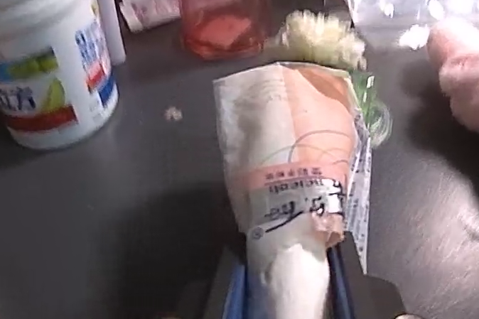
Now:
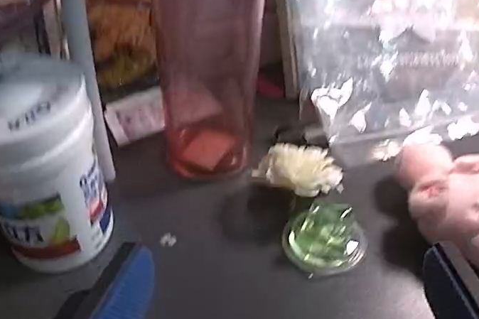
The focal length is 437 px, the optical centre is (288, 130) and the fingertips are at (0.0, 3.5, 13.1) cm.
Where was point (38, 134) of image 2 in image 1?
out of view
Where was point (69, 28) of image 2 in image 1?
out of view
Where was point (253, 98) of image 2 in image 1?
out of view
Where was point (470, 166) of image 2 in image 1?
out of view
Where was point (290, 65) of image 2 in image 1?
out of view
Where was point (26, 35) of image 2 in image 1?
out of view
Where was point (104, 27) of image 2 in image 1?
out of view
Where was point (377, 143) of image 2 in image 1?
[406, 30]
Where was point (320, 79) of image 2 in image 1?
out of view
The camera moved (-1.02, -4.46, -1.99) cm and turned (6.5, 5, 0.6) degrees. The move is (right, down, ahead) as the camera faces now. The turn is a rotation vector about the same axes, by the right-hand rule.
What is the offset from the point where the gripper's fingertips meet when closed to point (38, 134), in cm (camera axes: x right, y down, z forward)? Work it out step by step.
Same point in image 1: out of view, so can't triangulate
Depth ~ 15.6 cm
Right of the camera ~ -10.2 cm
Down from the camera ~ 0.2 cm
Offset = (right, down, depth) - fingertips = (-10.2, 0.2, 15.6) - (0.0, 3.5, 13.1) = (-10.2, -3.3, 2.5) cm
Between the fingers? no
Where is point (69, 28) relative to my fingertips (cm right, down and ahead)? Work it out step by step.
Same point in image 1: out of view, so can't triangulate
Depth ~ 19.7 cm
Right of the camera ~ -11.1 cm
Down from the camera ~ -5.2 cm
Offset = (right, down, depth) - fingertips = (-11.1, -5.2, 19.7) - (0.0, 3.5, 13.1) = (-11.1, -8.7, 6.6) cm
Between the fingers? no
